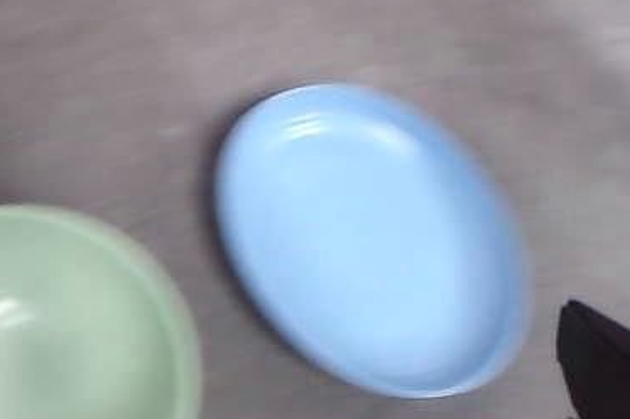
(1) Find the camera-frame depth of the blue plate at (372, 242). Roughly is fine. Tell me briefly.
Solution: Roughly 47 cm.
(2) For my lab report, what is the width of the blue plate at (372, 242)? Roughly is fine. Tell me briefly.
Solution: roughly 21 cm
